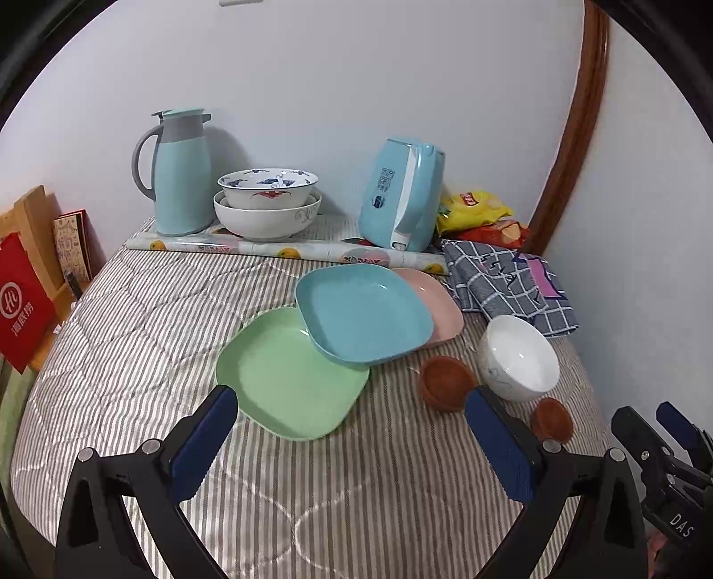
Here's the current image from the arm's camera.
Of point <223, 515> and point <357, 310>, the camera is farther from point <357, 310>.
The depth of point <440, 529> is 19 cm.
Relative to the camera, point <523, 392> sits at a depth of 25 cm.
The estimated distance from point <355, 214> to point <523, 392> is 50 cm.
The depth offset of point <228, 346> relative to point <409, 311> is -5 cm.
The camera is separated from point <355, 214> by 59 cm.
